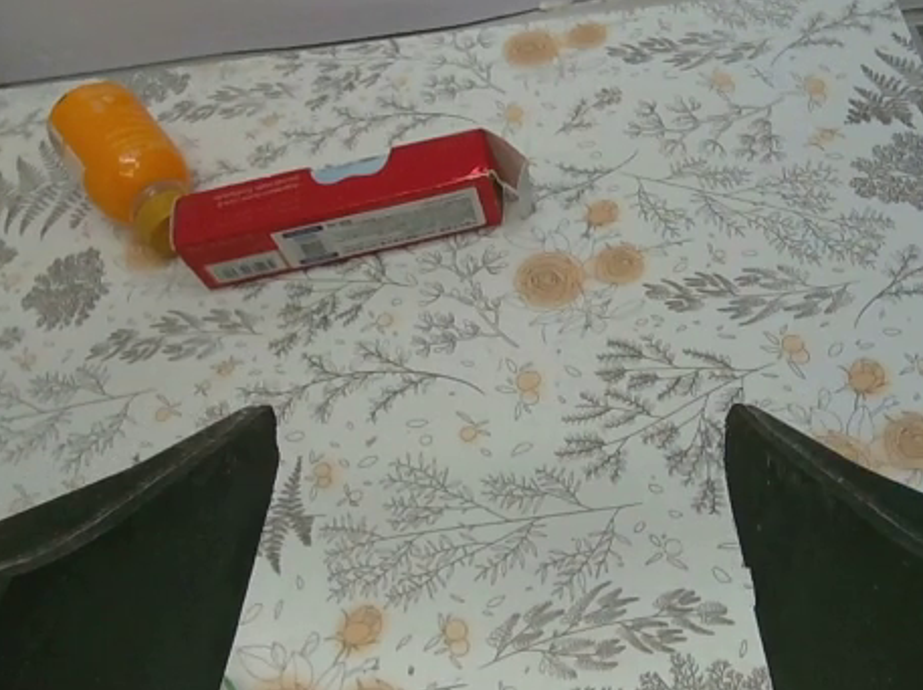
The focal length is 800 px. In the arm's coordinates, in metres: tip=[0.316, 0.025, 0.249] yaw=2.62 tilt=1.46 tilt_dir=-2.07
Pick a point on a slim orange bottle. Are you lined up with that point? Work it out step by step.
Slim orange bottle: at (108, 134)
Where the gripper would land if lowered straight down: (586, 666)
Gap right in the image ~ -0.275 m
Gap up in the image ~ 0.298 m
Image right, in the arm's axes = (cos(yaw), sin(yaw)) = (cos(2.62), sin(2.62)) = (-0.867, 0.498)
Image up, in the arm's axes = (-sin(yaw), cos(yaw)) = (-0.498, -0.867)
Move = gap right * image right + gap up * image up = -0.275 * (-0.867, 0.498) + 0.298 * (-0.498, -0.867) = (0.090, -0.395) m
New position = tip + move = (0.316, 0.025) + (0.090, -0.395) = (0.406, -0.370) m
Distance to move = sqrt(0.090**2 + (-0.395)**2) = 0.405 m
Lined up (within 0.02 m)? 0.405 >= 0.02, so no
